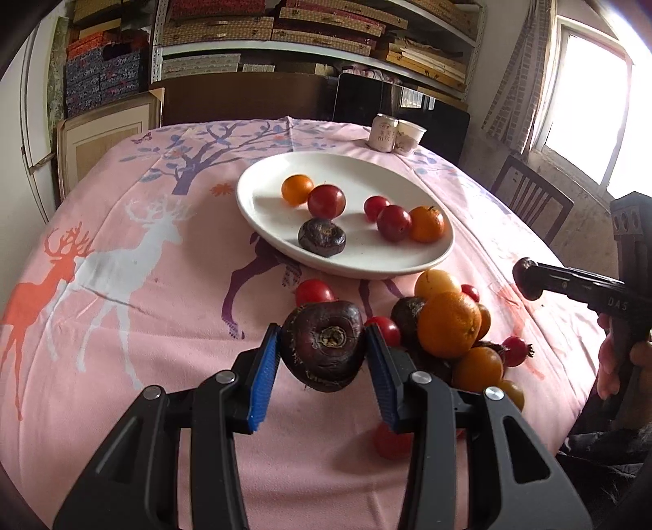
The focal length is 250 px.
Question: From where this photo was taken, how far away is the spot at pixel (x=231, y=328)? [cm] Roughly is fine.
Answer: 17 cm

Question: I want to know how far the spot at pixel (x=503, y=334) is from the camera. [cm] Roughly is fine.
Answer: 20 cm

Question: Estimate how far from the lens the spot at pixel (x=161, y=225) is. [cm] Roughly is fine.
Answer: 24 cm

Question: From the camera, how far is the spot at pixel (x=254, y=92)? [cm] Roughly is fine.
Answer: 97 cm

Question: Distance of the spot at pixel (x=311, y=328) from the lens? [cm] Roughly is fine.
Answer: 11 cm

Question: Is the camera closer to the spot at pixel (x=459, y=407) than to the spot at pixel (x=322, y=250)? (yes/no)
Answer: Yes

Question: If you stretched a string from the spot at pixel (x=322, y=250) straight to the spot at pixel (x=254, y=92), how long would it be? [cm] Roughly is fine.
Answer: 118 cm

